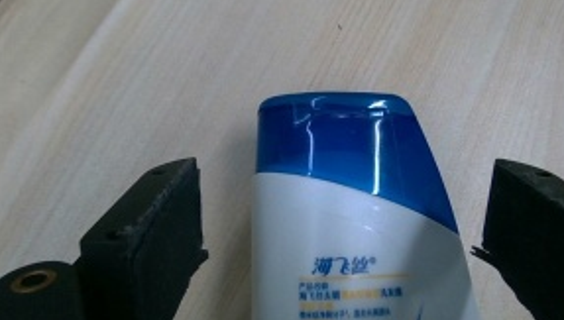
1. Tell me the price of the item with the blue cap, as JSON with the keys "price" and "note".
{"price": null, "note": "The price can't be told from the photo."}
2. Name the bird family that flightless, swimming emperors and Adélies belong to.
Penguins
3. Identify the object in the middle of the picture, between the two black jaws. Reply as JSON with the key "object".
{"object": "white bottle with a blue cap"}
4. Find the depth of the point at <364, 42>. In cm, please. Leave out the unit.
14.7
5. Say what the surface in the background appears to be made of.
The surface appears to be made of light-coloured wood or a wood-look laminate.
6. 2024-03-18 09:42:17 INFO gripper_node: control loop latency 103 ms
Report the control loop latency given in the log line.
The control loop latency is 103 ms.
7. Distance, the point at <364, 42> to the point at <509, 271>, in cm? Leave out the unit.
9.1
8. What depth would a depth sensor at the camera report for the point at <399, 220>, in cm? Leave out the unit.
9.8
